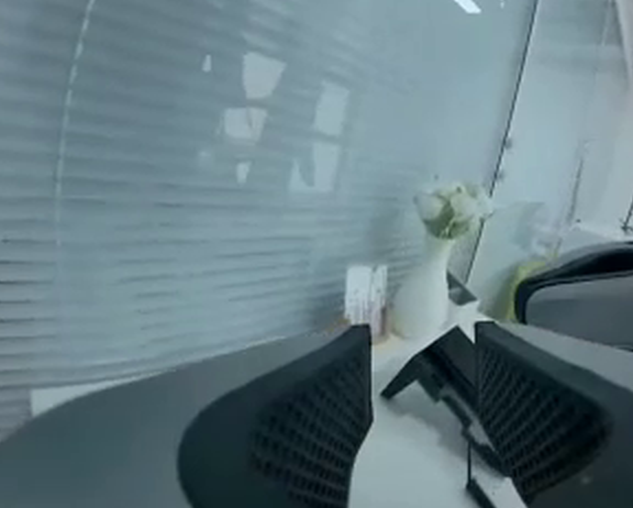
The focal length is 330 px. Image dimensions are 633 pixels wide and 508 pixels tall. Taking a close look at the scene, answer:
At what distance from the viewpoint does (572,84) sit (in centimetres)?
99.7

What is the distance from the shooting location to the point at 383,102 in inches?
19.84

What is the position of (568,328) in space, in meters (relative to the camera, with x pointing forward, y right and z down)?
(0.126, 0.110, 0.041)

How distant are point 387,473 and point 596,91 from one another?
6.978 ft

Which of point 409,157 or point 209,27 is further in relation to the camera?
point 409,157

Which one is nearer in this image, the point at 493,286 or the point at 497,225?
the point at 497,225

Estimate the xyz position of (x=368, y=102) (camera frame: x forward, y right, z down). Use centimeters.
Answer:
(48.7, 7.4, -23.9)

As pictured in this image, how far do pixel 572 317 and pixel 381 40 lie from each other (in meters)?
0.49

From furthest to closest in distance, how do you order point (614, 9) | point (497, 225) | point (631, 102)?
point (631, 102) > point (614, 9) > point (497, 225)

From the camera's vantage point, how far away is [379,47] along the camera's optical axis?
44.9 cm

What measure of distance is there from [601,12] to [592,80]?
1.279 feet

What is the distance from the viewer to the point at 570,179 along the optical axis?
4.663 ft

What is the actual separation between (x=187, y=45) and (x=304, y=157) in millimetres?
214

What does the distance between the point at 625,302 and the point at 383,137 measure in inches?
19.26

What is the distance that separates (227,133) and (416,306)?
430 millimetres

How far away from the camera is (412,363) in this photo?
0.43 m

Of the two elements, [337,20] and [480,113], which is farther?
[480,113]

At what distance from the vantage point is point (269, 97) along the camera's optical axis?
1.315ft

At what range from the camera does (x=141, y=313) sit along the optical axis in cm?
43.4

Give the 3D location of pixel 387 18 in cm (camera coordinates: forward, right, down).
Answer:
(43.0, 9.5, -36.9)

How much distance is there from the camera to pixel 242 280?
1.655 feet

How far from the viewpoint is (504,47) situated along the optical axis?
2.045ft

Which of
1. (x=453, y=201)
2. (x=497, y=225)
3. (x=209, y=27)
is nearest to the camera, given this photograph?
(x=209, y=27)
